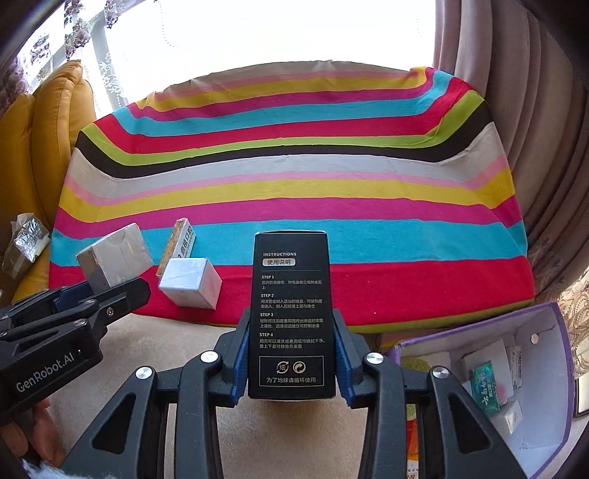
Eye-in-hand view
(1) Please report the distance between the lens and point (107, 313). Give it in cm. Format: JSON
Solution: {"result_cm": 8.5}
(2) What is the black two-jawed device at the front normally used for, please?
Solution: Gripping and picking up objects.
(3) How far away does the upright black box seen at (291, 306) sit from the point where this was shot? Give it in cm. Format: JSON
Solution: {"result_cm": 10.1}
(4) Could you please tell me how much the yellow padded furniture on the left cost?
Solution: I'm sorry, but I can't tell its price from a photo.
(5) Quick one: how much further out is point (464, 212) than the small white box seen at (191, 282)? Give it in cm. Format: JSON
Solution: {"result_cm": 8.5}
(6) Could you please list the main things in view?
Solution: A black box, small white boxes, a striped cloth, a purple-edged bin and curtains.
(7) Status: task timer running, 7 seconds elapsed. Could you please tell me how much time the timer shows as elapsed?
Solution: 7 seconds.
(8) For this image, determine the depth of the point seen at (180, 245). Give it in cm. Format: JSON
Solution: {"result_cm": 22.6}
